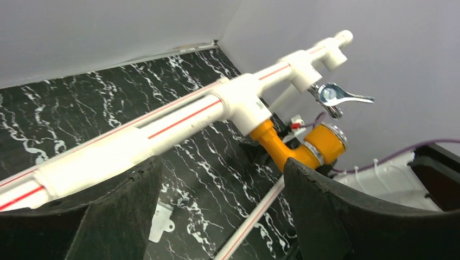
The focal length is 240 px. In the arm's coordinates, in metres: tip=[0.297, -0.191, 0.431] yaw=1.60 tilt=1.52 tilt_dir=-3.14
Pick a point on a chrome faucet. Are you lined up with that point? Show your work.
Chrome faucet: at (331, 96)
Where the gripper would land if lowered vertically: (125, 255)
Error right in the picture ≈ 0.191 m
Error up in the picture ≈ 0.171 m
Picture right, in the arm's axes = (cos(yaw), sin(yaw)) = (cos(1.60), sin(1.60)) = (-0.029, 1.000)
Picture up, in the arm's axes = (-sin(yaw), cos(yaw)) = (-1.000, -0.029)
Move = error right · picture right + error up · picture up = 0.191 · (-0.029, 1.000) + 0.171 · (-1.000, -0.029) = (-0.177, 0.186) m
Target = tip + move = (0.297, -0.191) + (-0.177, 0.186) = (0.120, -0.005) m
Length of the move = √((-0.177)² + 0.186²) = 0.257 m
Lined up (within 0.02 m)? 0.257 ≥ 0.02, so no
